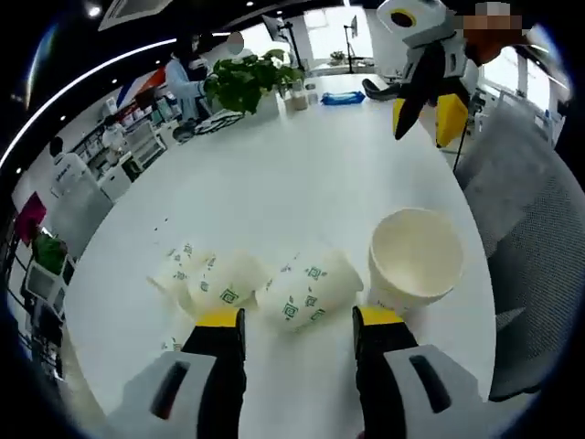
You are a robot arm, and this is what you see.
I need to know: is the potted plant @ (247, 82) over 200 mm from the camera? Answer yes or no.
Yes
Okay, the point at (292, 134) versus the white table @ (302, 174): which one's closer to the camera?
The white table @ (302, 174)
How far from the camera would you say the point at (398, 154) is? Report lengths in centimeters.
~34.8 cm
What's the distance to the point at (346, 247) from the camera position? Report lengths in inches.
~9.2 in
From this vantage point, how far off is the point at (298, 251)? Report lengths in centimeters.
~24.5 cm
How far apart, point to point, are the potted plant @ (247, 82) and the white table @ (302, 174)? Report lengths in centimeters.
~46.8 cm
